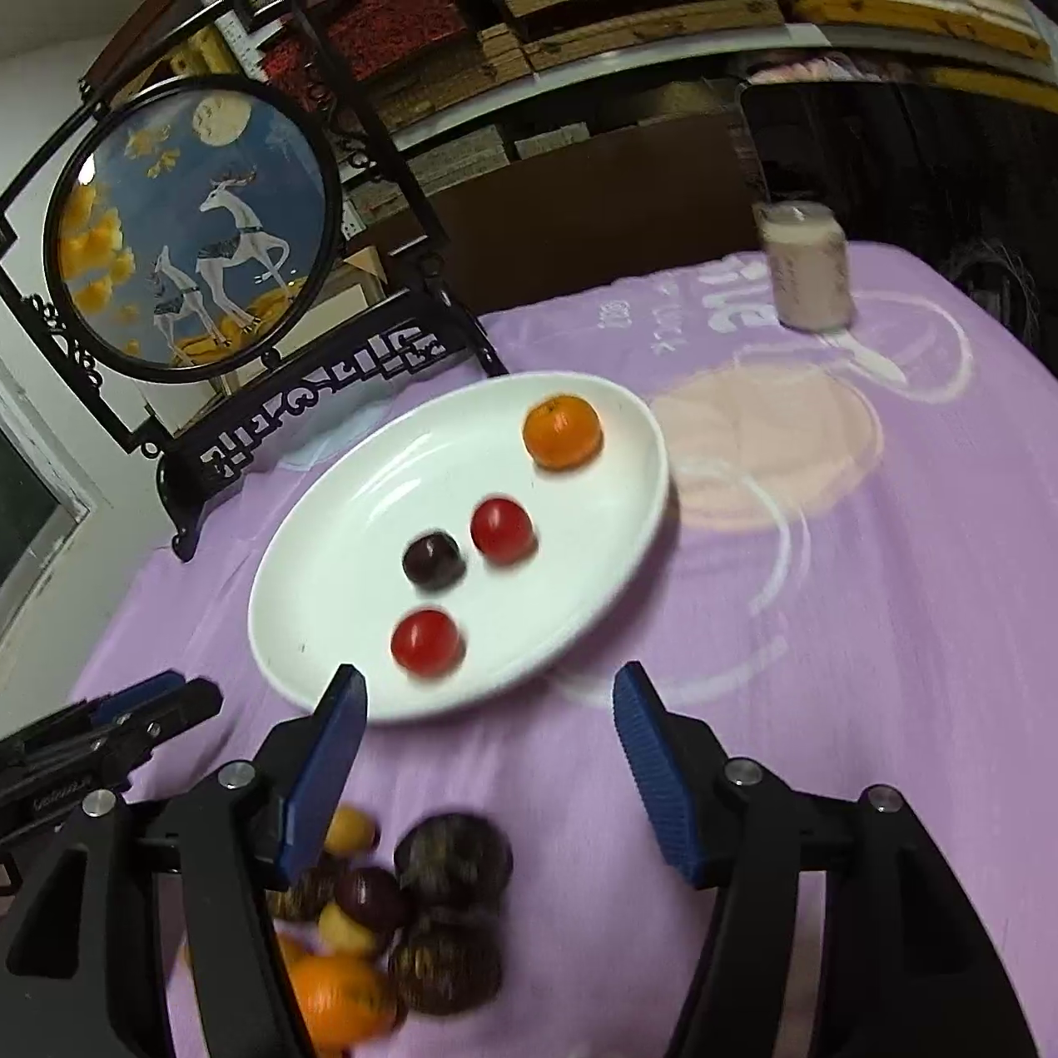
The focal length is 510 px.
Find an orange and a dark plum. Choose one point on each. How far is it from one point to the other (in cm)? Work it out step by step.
Orange: at (562, 432), depth ≈ 28.2 cm
Dark plum: at (433, 558), depth ≈ 26.1 cm
Gap in the image plane ≈ 9.9 cm
Depth gap = 28.2 - 26.1 = 2.1 cm
Straight-line distance = sqrt(gap in the image plane^2 + depth gap^2) = sqrt(9.9^2 + 2.1^2) = 10.1 cm
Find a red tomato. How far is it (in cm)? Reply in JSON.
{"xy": [503, 529], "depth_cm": 25.3}
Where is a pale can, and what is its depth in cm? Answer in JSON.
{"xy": [808, 266], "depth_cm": 26.7}
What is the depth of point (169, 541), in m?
0.534
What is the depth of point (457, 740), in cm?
21.2
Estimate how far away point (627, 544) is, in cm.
21.7
